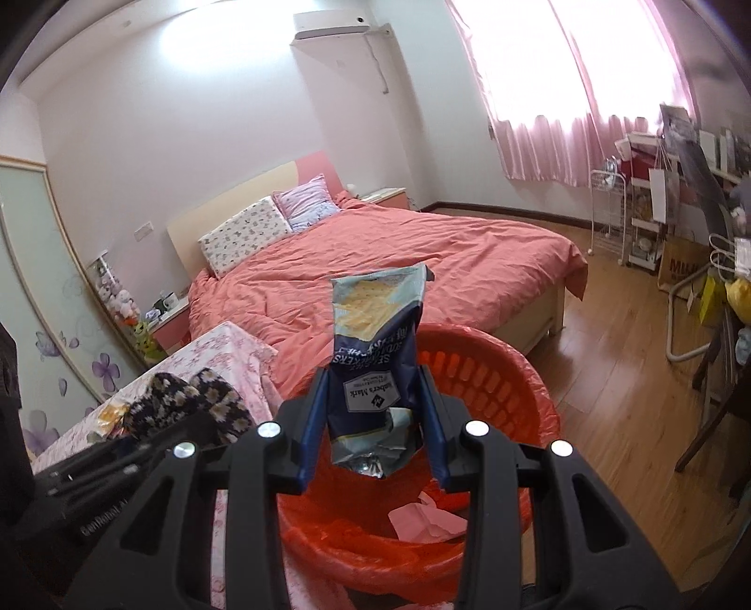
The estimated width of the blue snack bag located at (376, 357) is 3.7cm.
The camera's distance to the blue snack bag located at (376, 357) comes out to 11.7cm.
